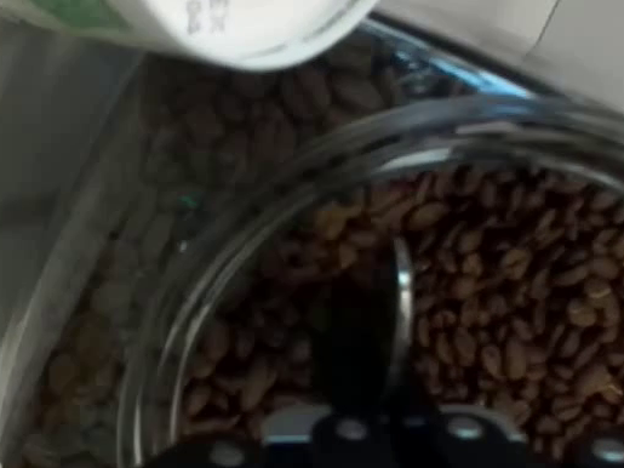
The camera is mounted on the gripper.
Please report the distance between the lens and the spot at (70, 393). Approximately 19.3 cm.
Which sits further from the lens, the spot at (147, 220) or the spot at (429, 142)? The spot at (147, 220).
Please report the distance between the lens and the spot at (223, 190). Approximately 18.0 cm.
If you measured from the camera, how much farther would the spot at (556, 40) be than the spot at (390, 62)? Approximately 20.3 cm.
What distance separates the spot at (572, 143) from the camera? Approximately 15.8 cm.
